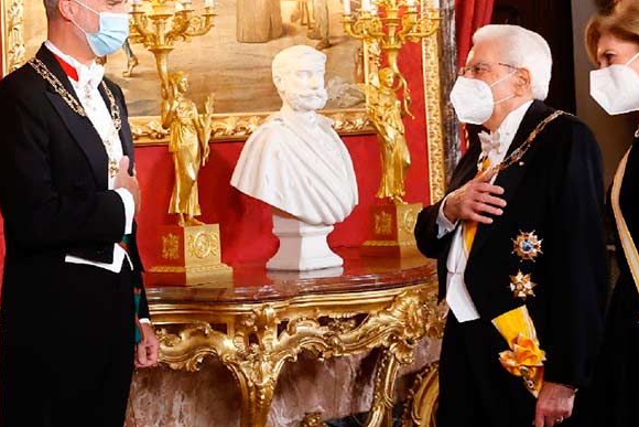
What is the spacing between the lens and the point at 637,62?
339cm

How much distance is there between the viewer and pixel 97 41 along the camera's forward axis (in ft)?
12.0

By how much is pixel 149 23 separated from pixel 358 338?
132 centimetres

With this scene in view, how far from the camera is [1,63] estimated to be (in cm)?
477

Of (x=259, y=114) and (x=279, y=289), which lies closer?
(x=279, y=289)

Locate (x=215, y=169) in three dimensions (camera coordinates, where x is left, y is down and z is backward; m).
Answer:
(0.41, -0.17, -5.58)

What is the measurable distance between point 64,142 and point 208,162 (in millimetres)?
2024

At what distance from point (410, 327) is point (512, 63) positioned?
171 cm

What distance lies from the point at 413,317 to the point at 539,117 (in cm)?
167

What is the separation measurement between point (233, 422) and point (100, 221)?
2.26 m

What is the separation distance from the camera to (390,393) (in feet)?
19.1

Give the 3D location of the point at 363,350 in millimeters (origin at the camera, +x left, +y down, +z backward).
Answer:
(-154, 485, -5099)

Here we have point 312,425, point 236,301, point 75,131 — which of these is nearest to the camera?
point 75,131

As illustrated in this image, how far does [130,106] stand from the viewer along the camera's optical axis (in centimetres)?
524

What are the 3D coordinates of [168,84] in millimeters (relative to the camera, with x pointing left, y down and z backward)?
(530, -451, -5000)

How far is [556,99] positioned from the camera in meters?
8.44

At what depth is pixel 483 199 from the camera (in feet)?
11.7

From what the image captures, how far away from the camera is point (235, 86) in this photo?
18.3 feet

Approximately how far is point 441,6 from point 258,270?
1.79 m

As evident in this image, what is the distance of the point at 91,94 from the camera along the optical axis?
370cm

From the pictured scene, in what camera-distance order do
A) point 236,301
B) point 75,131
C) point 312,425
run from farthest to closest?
point 312,425
point 236,301
point 75,131

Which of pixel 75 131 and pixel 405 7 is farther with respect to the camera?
pixel 405 7

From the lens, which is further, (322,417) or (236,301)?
(322,417)
